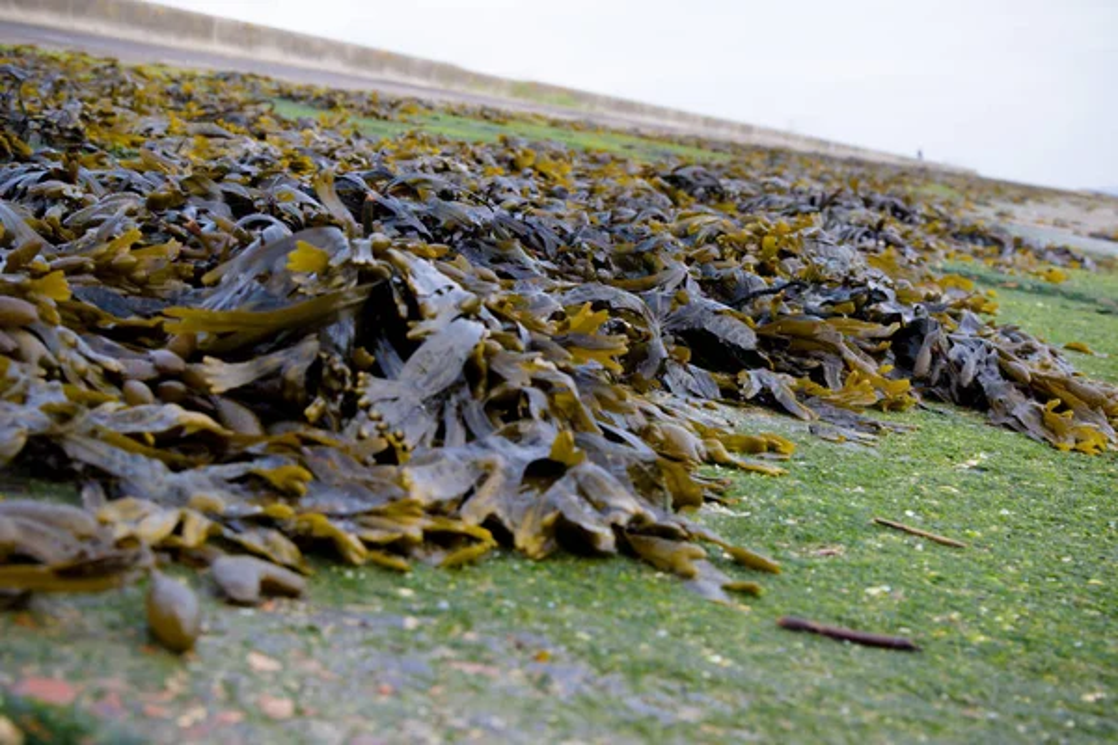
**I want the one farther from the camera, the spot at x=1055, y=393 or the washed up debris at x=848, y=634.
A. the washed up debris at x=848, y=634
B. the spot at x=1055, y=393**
B. the spot at x=1055, y=393

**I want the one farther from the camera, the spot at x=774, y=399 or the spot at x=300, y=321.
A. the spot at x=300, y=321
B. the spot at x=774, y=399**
B. the spot at x=774, y=399

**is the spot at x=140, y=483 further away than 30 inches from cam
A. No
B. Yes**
B. Yes

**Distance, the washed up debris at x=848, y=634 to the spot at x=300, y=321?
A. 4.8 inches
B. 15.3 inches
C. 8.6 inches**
B. 15.3 inches

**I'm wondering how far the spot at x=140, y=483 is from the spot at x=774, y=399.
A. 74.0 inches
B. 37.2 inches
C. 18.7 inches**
C. 18.7 inches

